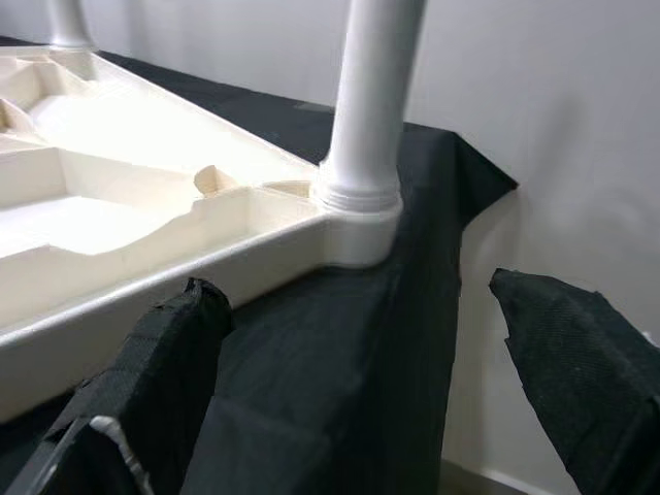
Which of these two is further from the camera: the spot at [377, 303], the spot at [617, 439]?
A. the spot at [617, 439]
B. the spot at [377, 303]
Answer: B
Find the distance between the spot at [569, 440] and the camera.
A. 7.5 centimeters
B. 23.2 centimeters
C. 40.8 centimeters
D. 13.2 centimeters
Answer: A
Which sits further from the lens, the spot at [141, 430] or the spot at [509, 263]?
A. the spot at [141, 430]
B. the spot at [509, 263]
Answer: B
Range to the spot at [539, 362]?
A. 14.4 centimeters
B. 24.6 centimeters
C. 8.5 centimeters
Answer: C
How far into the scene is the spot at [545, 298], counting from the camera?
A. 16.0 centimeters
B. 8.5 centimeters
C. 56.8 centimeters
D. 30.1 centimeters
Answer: B
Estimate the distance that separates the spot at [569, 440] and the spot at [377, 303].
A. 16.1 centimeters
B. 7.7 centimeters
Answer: A
